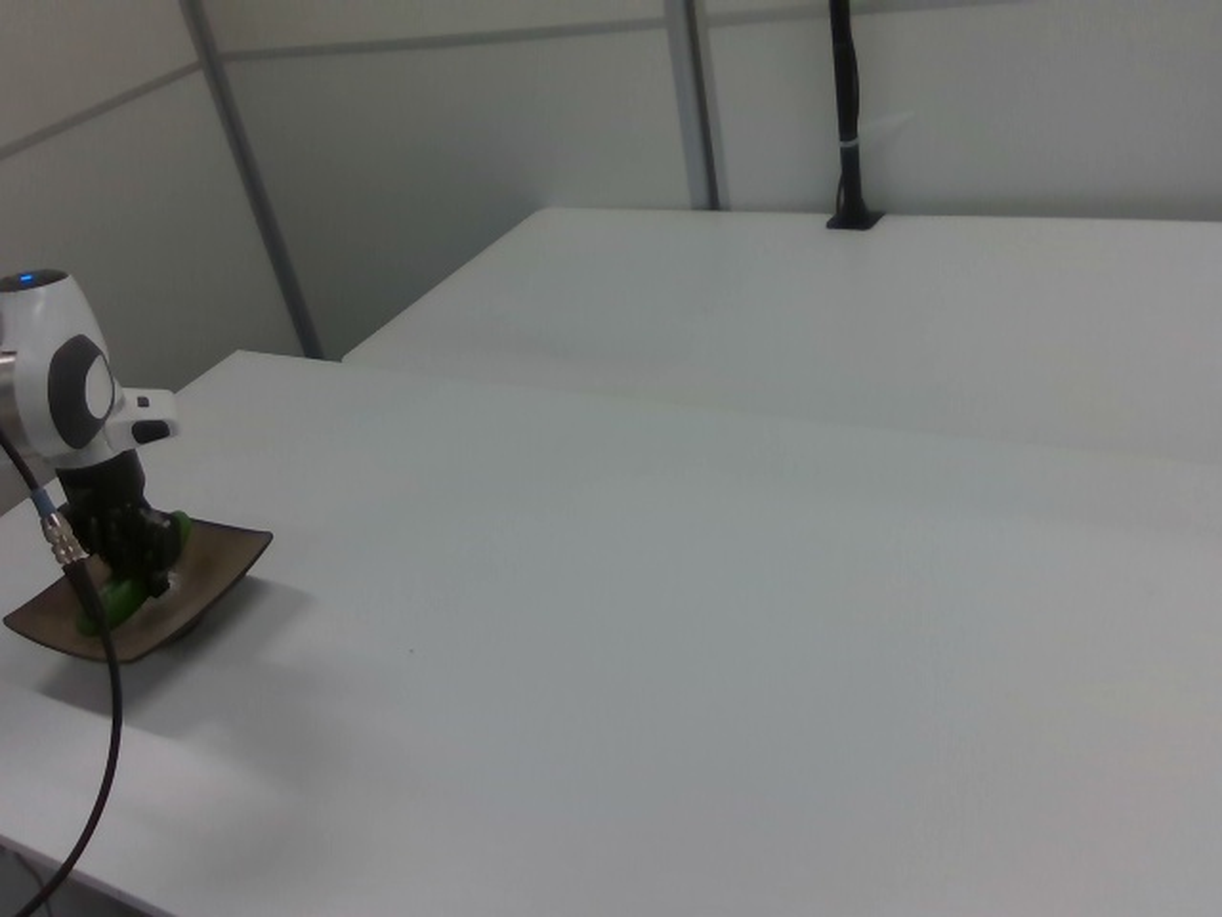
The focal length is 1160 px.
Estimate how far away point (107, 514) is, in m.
1.167
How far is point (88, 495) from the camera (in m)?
1.122
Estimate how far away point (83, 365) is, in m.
0.994
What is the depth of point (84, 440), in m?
1.006
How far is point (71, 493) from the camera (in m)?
1.126
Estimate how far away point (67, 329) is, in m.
1.018
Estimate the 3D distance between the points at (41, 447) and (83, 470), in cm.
13.6
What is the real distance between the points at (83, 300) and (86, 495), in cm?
19.3
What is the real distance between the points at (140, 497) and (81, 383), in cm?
20.1
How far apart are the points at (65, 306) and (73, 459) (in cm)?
15.2
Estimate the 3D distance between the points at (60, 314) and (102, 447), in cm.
14.1
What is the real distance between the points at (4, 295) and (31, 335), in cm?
5.1
